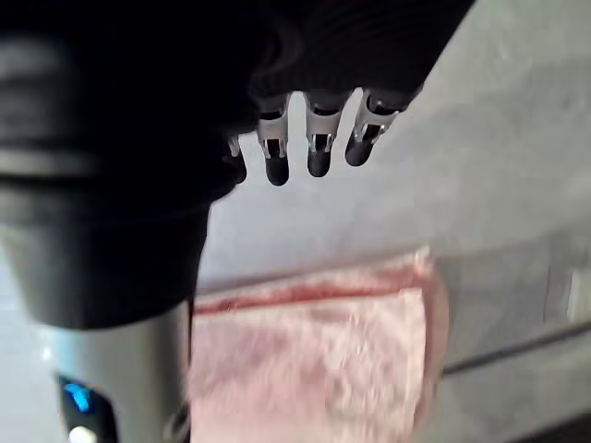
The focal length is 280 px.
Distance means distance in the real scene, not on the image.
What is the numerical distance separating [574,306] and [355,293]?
1.171 ft

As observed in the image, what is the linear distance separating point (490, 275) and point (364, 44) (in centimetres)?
41.0

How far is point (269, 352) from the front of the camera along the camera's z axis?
1.147 feet

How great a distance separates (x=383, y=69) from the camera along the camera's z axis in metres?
0.078

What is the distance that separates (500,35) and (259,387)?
0.489m

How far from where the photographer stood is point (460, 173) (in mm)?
328

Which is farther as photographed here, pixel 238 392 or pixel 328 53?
pixel 238 392

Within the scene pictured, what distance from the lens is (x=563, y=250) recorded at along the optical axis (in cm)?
38.2

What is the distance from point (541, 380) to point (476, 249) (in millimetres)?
295

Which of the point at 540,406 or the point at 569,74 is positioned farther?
the point at 540,406

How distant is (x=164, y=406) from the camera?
0.065 metres

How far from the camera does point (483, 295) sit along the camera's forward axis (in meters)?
0.383

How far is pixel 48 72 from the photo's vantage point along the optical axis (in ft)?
0.120

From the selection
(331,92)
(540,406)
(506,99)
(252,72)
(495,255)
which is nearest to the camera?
(252,72)

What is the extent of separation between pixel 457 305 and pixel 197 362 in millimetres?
347

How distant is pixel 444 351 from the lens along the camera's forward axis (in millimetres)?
398

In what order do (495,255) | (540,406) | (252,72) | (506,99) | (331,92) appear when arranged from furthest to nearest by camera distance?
(540,406)
(495,255)
(506,99)
(331,92)
(252,72)

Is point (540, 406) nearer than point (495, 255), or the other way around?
point (495, 255)

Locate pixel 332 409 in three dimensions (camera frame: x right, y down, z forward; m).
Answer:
(0.060, 0.238, 0.377)

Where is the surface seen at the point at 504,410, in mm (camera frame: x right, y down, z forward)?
(358, 294, 459)

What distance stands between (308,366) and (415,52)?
361 millimetres

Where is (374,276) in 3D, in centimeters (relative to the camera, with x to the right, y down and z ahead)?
(10.7, 5.4, 34.6)

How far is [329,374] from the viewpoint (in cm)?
36.3
